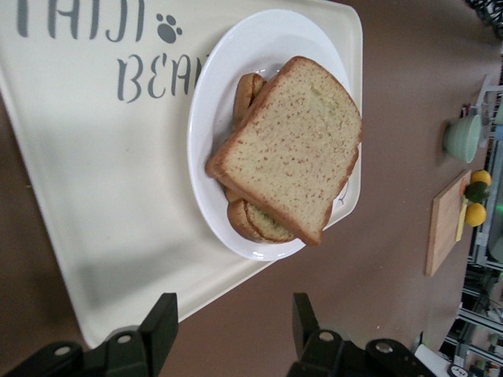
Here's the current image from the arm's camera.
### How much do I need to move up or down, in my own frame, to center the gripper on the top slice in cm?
up by 8.0

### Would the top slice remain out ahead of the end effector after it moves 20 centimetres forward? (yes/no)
no

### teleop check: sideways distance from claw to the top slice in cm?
right by 3.8

